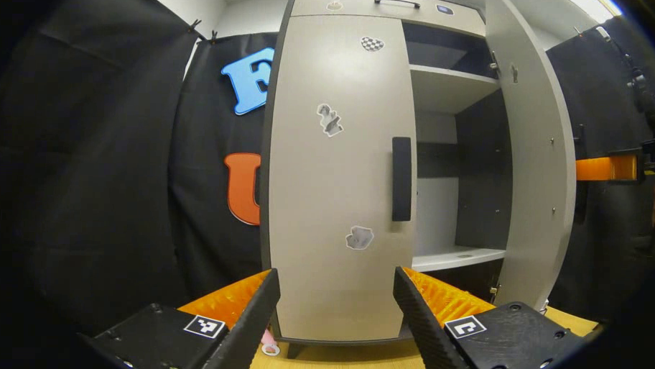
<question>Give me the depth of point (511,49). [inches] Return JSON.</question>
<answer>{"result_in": 11.2}</answer>
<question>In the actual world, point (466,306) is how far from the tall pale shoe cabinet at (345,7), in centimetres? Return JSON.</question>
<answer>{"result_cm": 59.6}</answer>
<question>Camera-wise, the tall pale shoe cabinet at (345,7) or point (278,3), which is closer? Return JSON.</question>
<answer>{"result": "tall pale shoe cabinet at (345,7)"}</answer>
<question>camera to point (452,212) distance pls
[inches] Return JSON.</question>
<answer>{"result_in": 26.5}</answer>
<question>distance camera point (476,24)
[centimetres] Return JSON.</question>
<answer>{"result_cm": 35.3}</answer>
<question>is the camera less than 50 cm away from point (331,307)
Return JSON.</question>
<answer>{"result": true}</answer>
